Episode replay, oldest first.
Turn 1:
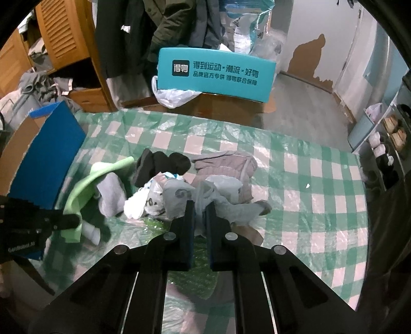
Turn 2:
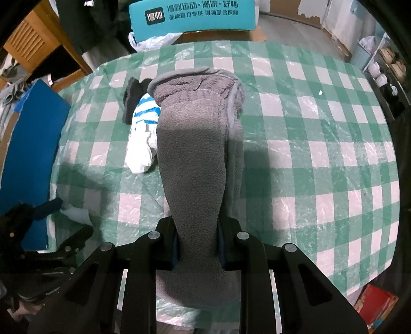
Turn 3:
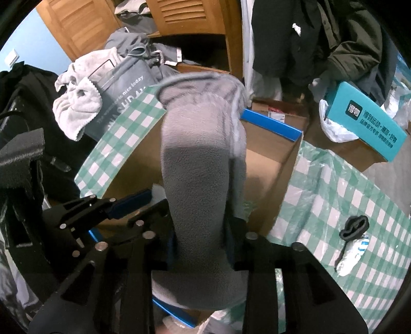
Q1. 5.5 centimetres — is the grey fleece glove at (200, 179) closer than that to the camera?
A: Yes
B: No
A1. B

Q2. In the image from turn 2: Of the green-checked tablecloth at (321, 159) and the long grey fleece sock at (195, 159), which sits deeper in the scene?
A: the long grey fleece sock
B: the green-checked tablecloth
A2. B

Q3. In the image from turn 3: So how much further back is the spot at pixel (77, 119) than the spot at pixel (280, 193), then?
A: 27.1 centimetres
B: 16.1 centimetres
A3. B

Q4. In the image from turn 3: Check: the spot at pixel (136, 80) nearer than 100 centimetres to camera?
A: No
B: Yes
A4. B

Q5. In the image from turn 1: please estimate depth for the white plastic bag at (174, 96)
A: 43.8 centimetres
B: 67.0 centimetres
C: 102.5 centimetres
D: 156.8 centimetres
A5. A

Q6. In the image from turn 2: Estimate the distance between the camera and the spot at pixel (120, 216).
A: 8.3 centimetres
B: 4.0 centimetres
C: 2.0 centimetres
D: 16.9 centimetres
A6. D

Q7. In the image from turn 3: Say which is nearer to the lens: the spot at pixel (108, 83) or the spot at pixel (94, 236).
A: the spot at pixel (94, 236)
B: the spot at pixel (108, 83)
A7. A

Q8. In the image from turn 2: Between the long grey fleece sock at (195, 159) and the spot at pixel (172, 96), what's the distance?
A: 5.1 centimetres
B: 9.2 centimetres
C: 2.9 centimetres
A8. A

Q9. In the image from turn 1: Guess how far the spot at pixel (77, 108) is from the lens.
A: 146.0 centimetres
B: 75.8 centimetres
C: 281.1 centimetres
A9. B

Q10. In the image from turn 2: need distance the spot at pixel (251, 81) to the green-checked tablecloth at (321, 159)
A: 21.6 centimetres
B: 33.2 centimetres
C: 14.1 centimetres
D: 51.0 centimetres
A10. C

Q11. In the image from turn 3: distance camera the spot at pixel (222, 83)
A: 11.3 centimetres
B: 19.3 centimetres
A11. A

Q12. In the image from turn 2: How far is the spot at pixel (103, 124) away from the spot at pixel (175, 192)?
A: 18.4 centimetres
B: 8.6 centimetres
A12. A

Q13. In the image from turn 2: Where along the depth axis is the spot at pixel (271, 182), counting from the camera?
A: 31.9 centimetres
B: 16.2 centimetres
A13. B

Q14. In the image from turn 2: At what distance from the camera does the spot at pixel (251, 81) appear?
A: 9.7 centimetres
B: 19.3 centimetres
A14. B

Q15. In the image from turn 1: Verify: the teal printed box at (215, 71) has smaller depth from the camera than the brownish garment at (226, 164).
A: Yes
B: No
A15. B

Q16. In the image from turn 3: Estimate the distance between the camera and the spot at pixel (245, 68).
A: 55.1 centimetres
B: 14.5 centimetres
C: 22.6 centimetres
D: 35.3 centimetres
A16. A

